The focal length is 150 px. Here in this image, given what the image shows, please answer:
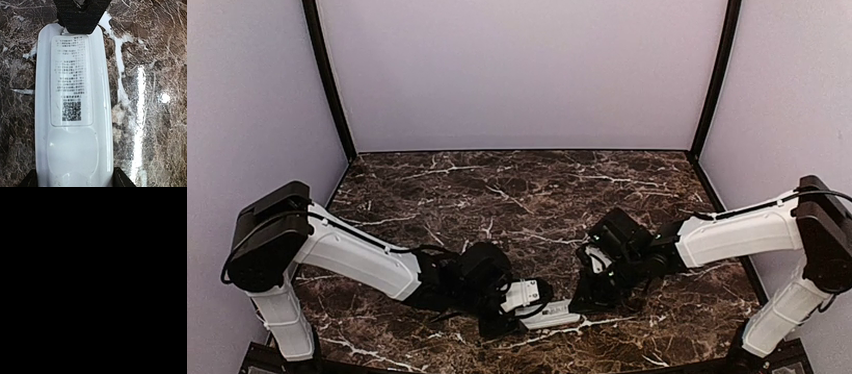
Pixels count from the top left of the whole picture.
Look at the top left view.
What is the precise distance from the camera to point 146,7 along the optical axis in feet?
0.443

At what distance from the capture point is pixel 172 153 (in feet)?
0.336

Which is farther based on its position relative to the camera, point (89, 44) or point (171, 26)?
point (171, 26)

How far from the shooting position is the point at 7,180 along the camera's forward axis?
0.091 metres

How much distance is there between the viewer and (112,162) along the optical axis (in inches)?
3.43

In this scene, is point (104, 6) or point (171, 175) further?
point (171, 175)

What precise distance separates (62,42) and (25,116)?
0.060m

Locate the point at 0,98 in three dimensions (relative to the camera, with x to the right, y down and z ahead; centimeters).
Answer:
(-7.4, 0.4, 10.6)

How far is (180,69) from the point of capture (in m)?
0.119

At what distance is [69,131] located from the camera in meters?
0.081

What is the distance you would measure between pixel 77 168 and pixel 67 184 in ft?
0.037

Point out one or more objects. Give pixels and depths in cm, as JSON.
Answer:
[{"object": "labelled cover plate", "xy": [70, 79], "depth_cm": 8.6}]

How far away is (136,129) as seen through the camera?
0.106 meters

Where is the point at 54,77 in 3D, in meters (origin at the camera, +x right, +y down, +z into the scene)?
(-0.023, -0.010, 0.086)

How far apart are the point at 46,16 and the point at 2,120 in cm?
10.2

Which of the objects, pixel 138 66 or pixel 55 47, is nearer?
pixel 55 47

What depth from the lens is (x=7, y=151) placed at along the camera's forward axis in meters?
0.097
